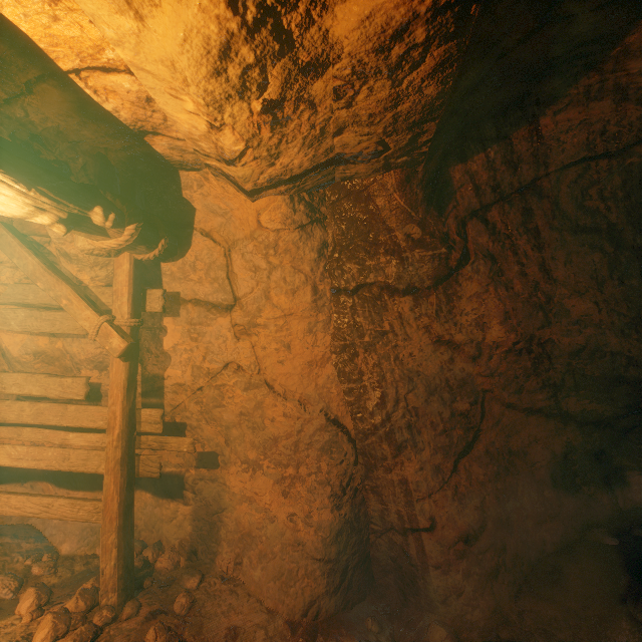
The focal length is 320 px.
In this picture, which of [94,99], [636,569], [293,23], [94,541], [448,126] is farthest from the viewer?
[94,541]

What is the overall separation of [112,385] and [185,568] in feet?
8.15

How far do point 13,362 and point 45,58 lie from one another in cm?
349

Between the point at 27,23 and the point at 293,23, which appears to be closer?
the point at 293,23

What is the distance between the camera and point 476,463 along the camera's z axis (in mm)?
3473

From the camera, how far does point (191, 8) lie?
1.31 meters

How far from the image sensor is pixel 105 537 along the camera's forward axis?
319cm

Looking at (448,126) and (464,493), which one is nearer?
(448,126)

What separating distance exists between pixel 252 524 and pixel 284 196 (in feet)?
11.8

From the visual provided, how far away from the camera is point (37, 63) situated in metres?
1.81

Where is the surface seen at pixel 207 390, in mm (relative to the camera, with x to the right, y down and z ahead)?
(-1361, 834, 3838)

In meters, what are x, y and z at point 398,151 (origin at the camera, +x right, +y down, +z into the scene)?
(0.63, -1.38, 2.61)

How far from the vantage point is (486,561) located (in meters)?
3.12

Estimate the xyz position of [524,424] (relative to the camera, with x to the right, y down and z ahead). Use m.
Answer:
(2.29, 1.17, 3.62)

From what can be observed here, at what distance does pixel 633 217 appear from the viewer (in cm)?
312

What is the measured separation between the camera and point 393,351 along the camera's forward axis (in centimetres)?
347

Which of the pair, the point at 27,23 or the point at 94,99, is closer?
the point at 27,23

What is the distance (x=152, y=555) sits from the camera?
13.1 ft

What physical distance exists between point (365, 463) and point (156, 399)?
264 cm

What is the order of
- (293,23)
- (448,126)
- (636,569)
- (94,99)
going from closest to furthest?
(293,23), (94,99), (448,126), (636,569)

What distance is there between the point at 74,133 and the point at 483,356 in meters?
4.20

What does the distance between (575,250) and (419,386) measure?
6.97 feet

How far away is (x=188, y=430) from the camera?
4.00 m
